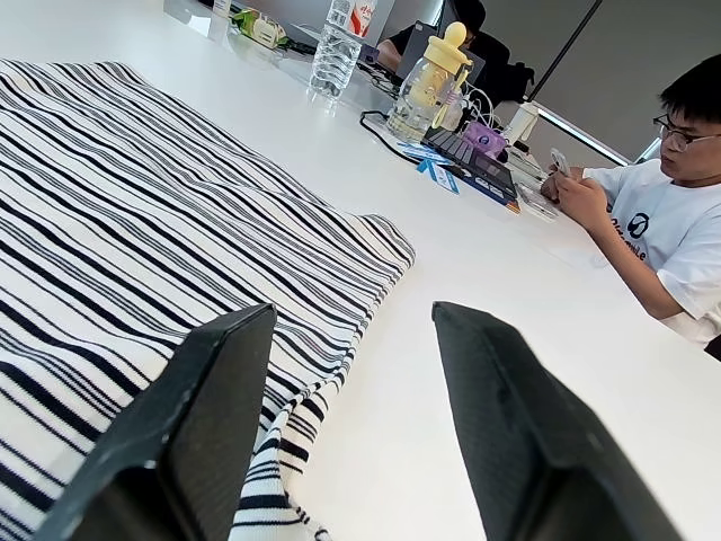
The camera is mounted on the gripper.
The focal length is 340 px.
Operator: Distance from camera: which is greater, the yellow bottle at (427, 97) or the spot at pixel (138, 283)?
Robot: The yellow bottle at (427, 97).
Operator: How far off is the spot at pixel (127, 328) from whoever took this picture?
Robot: 14.7 cm.
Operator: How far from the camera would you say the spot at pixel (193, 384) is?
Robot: 6.0 cm.
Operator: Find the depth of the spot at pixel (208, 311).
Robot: 17.2 cm.
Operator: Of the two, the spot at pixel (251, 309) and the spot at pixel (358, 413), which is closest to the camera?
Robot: The spot at pixel (251, 309).
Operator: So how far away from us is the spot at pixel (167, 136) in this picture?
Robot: 27.9 cm.
